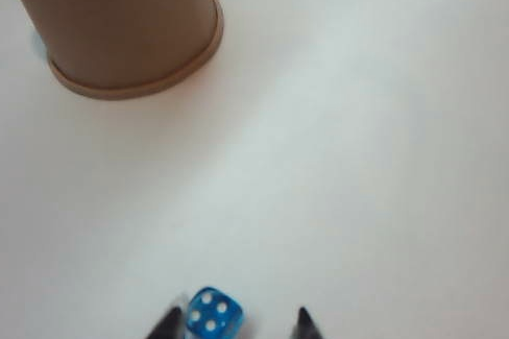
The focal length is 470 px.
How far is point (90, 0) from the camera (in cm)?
14.9
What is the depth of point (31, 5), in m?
0.16
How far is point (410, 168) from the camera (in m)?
0.15
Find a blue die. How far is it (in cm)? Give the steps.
Location: (214, 313)
Edge pixels: (189, 302), (236, 333)
Apparent size = sqrt((236 - 189)^2 + (333 - 302)^2) = 56 px
True size ≈ 1.4 cm
Distance from the camera = focal length * true size / apparent size = 470 * 1.4 / 56 = 11.8 cm
